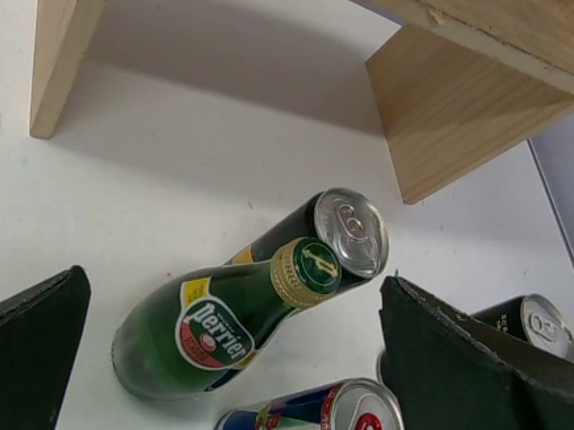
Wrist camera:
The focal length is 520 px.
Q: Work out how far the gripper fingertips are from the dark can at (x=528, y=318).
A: Approximately 27.9cm.
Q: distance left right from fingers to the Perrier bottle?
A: Left 2.0cm.
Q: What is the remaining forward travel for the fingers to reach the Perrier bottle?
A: Approximately 4.0cm.
